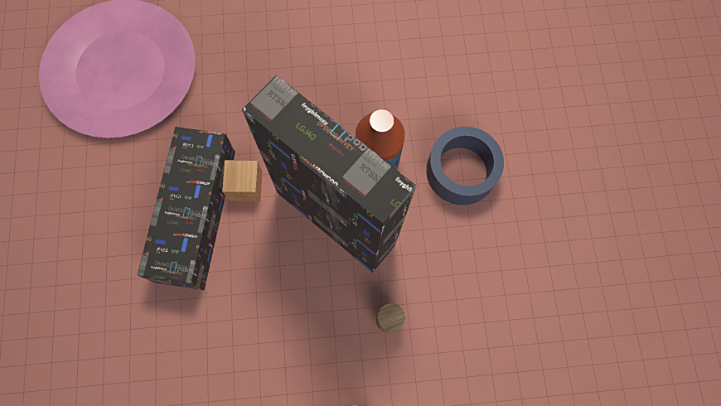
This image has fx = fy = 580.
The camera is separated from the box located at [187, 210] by 30.2 inches.
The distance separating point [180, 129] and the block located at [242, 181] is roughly 4.4 inches.
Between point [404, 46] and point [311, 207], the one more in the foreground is point [311, 207].
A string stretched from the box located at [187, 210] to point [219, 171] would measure 2.7 inches.
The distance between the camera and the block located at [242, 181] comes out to 31.7 inches.
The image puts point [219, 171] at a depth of 31.3 inches.
